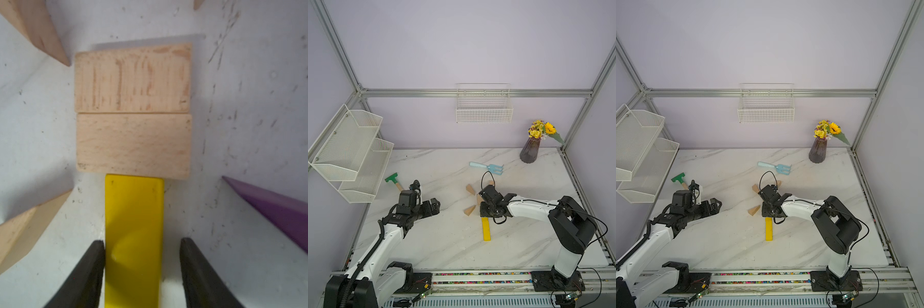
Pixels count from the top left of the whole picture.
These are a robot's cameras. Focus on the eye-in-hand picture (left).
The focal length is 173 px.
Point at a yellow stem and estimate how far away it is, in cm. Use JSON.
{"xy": [134, 213], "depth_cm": 9.1}
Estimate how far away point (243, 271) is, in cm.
9.7
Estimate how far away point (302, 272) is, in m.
0.091
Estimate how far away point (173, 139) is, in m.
0.085
